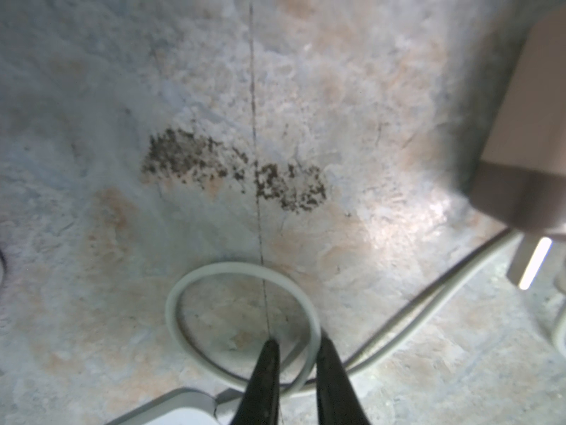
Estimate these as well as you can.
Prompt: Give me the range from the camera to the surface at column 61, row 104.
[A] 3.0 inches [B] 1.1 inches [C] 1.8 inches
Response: A

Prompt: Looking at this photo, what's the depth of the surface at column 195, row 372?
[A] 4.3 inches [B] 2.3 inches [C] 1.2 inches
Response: A

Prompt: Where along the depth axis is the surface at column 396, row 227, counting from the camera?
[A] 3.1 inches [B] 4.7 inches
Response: A

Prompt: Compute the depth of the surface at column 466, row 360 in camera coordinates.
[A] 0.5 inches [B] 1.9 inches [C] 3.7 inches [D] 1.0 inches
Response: C

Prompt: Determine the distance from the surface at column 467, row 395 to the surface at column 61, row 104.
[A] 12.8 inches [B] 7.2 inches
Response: B

